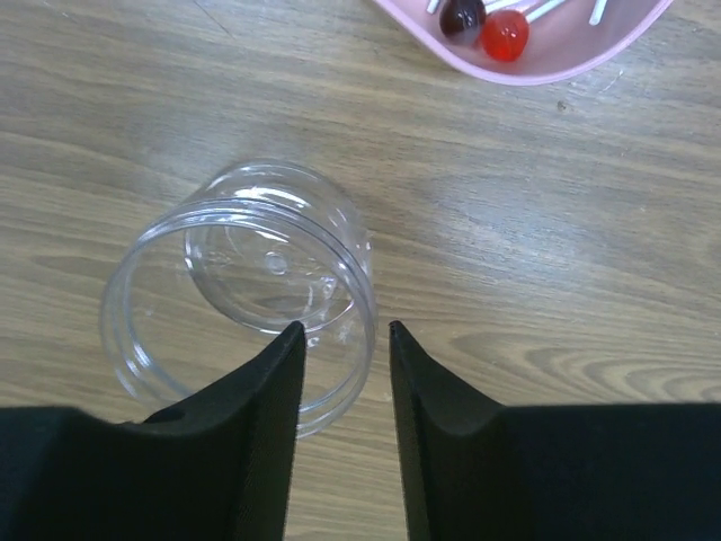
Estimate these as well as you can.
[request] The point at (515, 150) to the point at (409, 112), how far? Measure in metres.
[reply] 0.042 m.
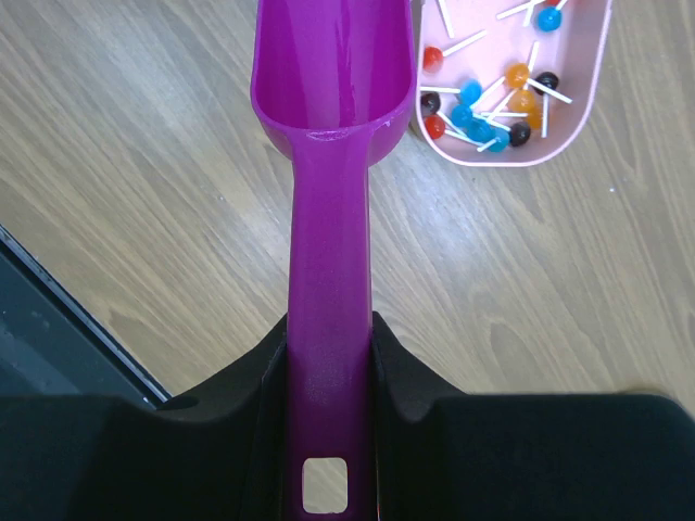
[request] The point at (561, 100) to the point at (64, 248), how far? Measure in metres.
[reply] 0.347 m.
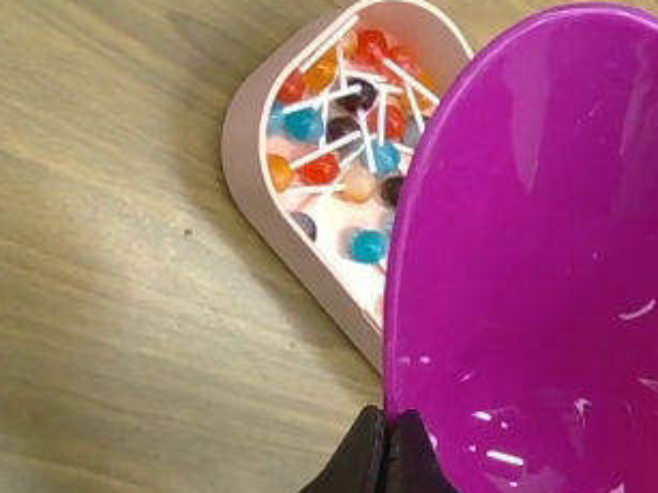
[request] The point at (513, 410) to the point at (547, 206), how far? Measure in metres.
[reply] 0.043 m.
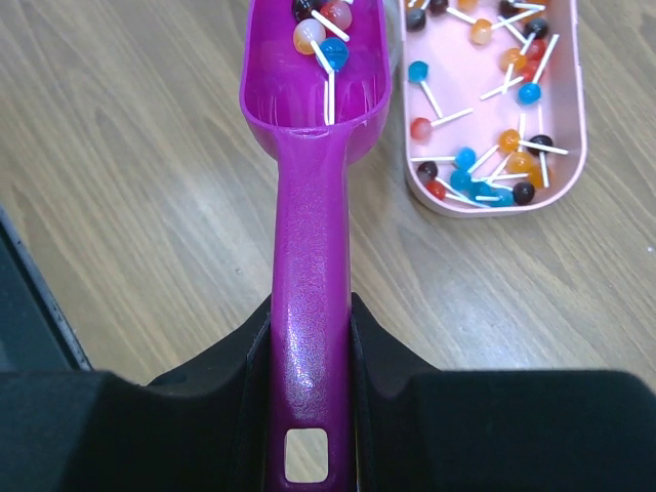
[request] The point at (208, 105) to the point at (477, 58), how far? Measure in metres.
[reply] 0.197 m.
